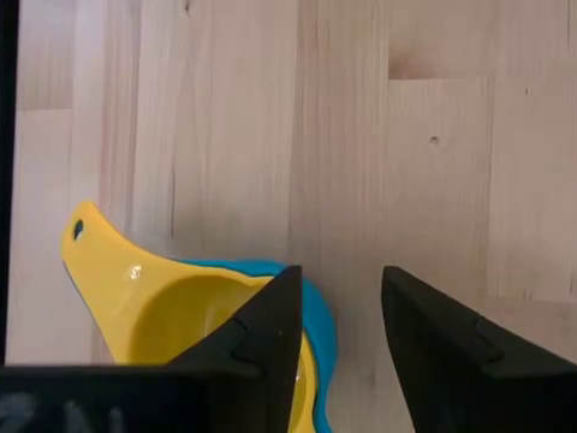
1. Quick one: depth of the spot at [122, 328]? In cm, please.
15.8
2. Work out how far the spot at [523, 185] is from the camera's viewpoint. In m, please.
0.165
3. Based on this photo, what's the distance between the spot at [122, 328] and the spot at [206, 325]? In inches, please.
1.4
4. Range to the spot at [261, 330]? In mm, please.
69
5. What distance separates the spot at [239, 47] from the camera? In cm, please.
20.7
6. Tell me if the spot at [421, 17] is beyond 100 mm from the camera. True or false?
True
